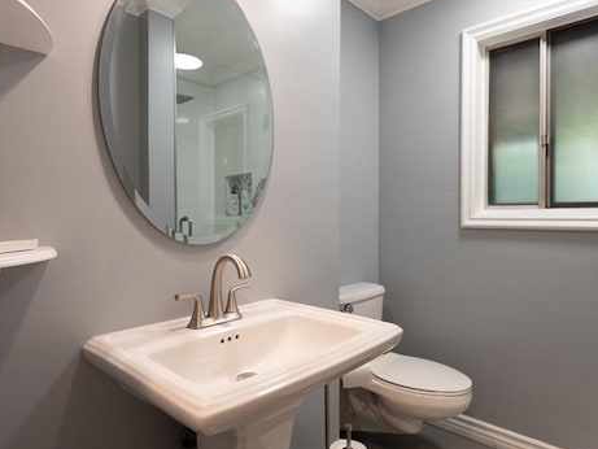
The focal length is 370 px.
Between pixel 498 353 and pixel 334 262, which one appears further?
pixel 498 353

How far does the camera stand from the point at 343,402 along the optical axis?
169cm

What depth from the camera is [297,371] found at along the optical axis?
0.67 meters

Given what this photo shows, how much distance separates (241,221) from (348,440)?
2.75 feet

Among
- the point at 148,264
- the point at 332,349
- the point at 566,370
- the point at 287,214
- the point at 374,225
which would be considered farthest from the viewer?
the point at 374,225

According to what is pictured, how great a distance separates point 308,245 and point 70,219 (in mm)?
761

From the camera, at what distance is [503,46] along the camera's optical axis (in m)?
1.84

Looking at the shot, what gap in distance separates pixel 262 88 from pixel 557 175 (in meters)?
1.47

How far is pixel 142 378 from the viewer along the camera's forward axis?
669 mm

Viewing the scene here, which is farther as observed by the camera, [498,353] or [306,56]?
[498,353]

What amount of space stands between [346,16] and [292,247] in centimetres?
144

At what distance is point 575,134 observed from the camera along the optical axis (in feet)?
5.43

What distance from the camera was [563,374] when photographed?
1.57m

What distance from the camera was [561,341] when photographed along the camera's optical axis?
1575mm

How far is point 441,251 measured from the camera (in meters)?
1.95

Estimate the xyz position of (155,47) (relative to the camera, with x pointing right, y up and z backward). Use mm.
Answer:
(-374, 464, -986)

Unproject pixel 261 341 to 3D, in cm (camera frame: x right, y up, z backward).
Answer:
(-10, -34, -106)

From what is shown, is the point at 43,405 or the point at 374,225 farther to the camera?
the point at 374,225

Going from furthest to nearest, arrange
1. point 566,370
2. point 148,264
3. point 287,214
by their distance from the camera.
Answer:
1. point 566,370
2. point 287,214
3. point 148,264

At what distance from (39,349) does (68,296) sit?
12cm

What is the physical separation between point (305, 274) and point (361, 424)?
888mm

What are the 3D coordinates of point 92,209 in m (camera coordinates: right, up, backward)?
(-0.47, 0.03, -0.87)

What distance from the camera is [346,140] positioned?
2037 millimetres
